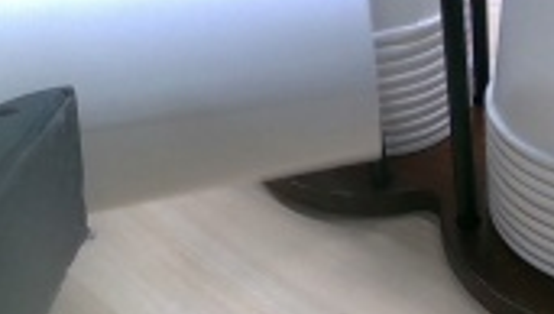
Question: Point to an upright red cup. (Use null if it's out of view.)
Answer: null

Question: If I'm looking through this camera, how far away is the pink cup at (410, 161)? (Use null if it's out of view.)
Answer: null

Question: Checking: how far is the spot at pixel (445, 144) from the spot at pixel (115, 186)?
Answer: 16.6 cm

